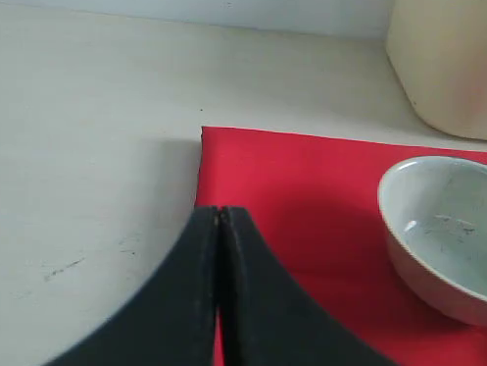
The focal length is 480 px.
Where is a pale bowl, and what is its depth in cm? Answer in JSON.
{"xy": [461, 237], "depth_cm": 34.7}
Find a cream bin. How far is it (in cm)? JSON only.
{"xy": [465, 36], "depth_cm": 43.8}
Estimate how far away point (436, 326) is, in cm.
29.5
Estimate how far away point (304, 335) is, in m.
0.066
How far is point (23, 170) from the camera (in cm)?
40.1
